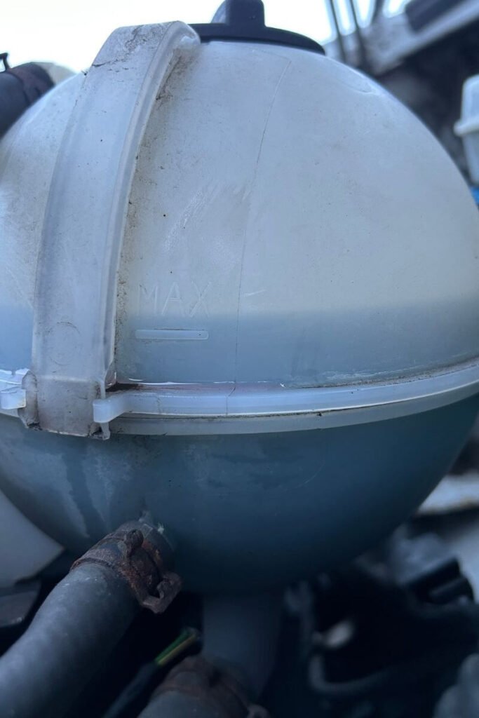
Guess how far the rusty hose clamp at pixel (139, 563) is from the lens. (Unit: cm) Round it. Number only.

26

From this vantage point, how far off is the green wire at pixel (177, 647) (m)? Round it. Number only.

0.35

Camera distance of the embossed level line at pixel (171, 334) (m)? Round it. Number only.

0.26

